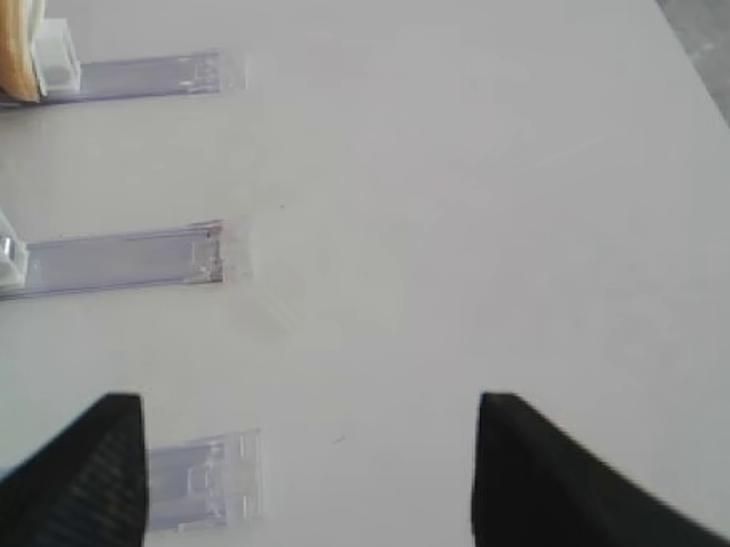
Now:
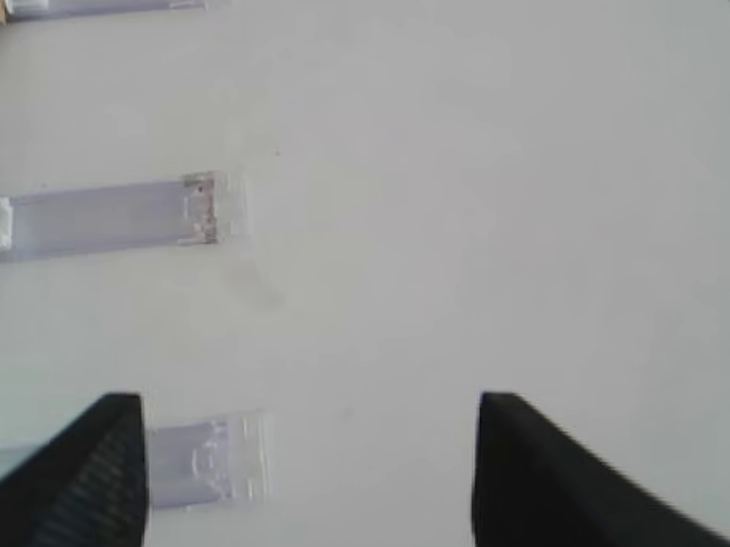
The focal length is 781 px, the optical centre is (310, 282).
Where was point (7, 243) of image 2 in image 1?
[21, 281]
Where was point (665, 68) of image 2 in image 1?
[645, 132]
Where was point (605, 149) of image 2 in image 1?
[594, 199]
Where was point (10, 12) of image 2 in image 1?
[44, 93]
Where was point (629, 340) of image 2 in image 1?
[631, 366]
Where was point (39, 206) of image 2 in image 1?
[54, 251]
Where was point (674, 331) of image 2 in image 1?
[675, 357]
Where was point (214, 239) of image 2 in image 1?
[219, 279]
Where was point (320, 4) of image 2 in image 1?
[323, 87]
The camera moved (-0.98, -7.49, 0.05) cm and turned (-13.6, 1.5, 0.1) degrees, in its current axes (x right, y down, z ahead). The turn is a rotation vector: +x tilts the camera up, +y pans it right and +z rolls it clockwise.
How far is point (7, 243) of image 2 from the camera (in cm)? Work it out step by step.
Same point in image 1: (21, 281)
Lens distortion: small
Corrected for the turn = (21, 281) rotated by (13.6, -1.5, -0.1) degrees = (-12, 92)
Disparity in y = 92 - 243 = -151 px
Pixels from centre = 92 - 282 = -190 px
Depth = (focal length * move down - pixels from centre * move ahead) / disparity = (781 * (-7.49) - (-190) * 0.05) / (-151) = (-5849.69 - (-9.5)) / (-151) = -5840.19 / (-151) = 38.7 cm
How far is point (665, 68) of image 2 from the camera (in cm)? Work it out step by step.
Same point in image 1: (645, 132)
Lens distortion: small
Corrected for the turn = (645, 132) rotated by (13.6, -1.5, -0.1) degrees = (646, -71)
Disparity in y = -71 - 68 = -139 px
Pixels from centre = -71 - 282 = -353 px
Depth = (focal length * move down - pixels from centre * move ahead) / disparity = (781 * (-7.49) - (-353) * 0.05) / (-139) = (-5849.69 - (-17.65)) / (-139) = -5832.04 / (-139) = 42.0 cm
